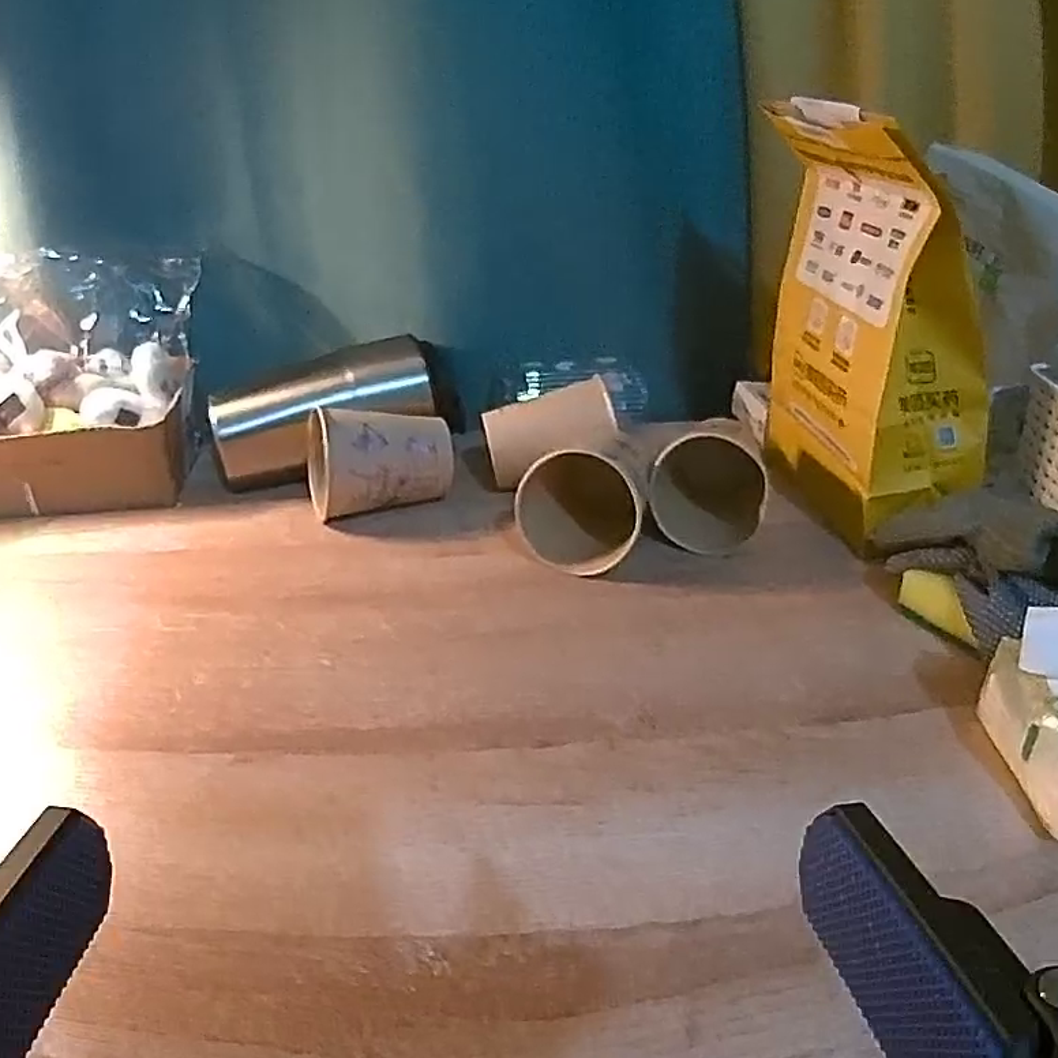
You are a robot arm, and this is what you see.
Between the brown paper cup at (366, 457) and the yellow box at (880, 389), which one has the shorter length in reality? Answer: The brown paper cup.
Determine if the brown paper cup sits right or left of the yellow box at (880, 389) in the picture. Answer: Left.
